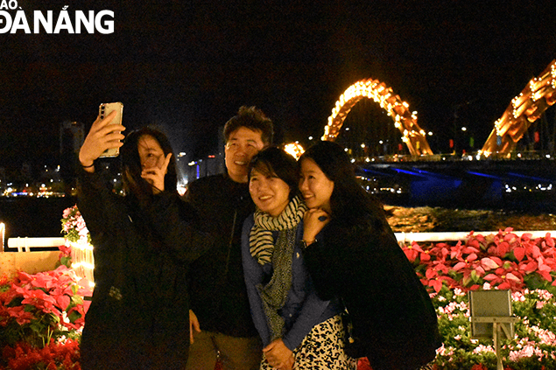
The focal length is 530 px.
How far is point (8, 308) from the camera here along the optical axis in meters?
4.09

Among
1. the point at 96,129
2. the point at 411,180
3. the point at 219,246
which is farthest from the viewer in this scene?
the point at 411,180

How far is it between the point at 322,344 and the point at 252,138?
122 cm

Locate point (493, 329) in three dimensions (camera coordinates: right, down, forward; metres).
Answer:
(1.13, 0.76, 2.76)

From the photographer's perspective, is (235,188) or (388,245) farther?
(235,188)

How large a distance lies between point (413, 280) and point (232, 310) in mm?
921

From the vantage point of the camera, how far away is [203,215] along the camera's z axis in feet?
9.41

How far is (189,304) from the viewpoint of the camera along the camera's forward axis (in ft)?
8.78

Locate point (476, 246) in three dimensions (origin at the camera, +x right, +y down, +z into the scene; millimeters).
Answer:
(2172, 670, 5767)

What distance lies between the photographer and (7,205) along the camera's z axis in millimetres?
52702

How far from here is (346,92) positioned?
48660 mm

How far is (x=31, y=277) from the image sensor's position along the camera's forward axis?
14.7 ft

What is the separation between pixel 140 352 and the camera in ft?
7.43

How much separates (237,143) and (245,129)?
0.09 metres

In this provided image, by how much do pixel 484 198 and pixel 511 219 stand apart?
9529 millimetres

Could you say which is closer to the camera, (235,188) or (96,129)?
(96,129)

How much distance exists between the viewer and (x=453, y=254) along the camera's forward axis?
5.52 metres

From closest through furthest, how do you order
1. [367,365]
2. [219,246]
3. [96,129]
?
1. [96,129]
2. [219,246]
3. [367,365]

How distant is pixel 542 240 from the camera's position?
234 inches

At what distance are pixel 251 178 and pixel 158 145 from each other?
1.57ft

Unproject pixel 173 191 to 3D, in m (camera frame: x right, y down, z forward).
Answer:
(-0.49, 0.03, 2.47)

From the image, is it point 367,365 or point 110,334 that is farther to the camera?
point 367,365

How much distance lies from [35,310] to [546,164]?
30.2 metres
